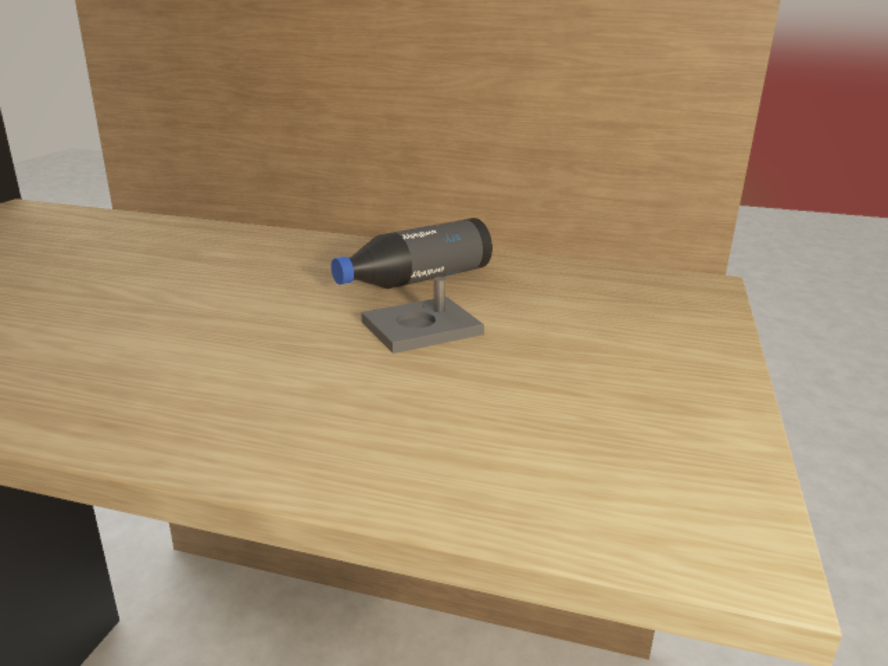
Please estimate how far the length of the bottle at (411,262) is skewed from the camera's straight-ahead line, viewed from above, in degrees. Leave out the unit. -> 54
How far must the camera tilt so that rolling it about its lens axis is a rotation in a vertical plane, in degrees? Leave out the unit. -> 25
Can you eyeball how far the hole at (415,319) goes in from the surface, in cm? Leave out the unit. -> 0.7
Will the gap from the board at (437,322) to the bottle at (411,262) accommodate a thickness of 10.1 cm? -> no
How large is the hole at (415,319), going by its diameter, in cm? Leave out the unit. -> 4.1
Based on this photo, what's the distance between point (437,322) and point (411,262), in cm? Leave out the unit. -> 11.5
